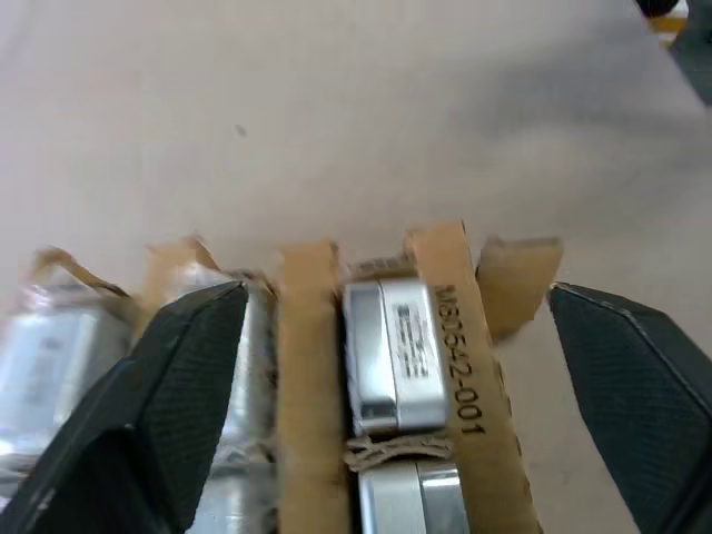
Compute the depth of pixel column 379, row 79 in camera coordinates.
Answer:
Pixel column 379, row 79 sits about 238 mm away.
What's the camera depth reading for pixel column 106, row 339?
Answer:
That's 125 mm.
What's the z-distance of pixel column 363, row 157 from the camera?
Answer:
Maybe 209 mm.
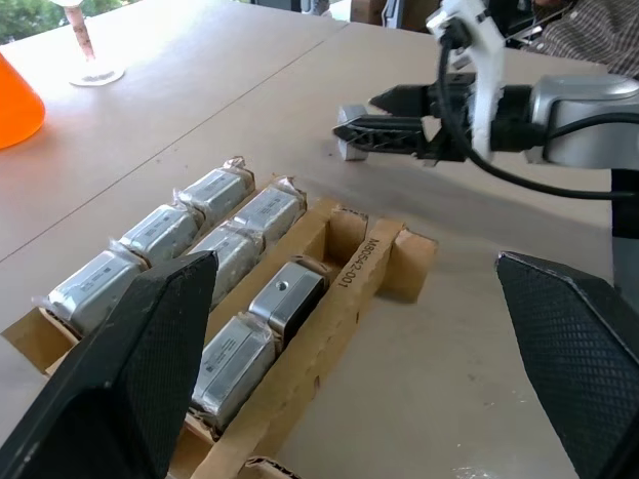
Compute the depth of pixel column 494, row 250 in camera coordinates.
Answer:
Pixel column 494, row 250 sits about 285 mm away.
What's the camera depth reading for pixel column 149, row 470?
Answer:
That's 67 mm.
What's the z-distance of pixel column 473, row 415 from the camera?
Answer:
Maybe 202 mm.
